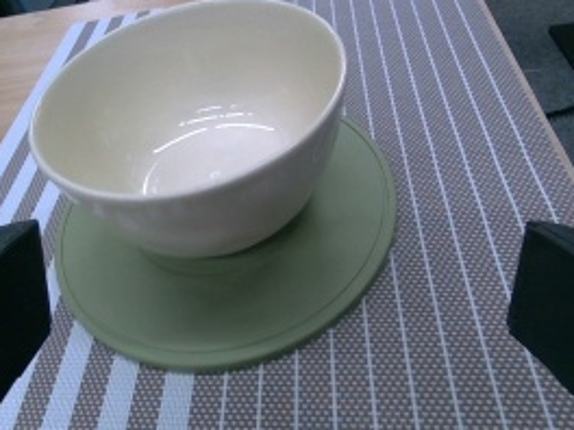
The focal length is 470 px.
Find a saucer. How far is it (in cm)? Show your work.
Pixel: (211, 313)
Endpoints: (74, 312), (394, 213)
Size in the image = sqrt((394 - 74)^2 + (312 - 213)^2) = 335 px
Real size ≈ 14.1 cm
Distance = focal length * real size / size in the image = 470 * 14.1 / 335 = 19.8 cm
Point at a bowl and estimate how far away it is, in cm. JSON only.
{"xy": [183, 131], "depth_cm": 23.6}
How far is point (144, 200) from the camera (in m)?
0.140
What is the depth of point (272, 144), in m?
0.223
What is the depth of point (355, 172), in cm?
21.8
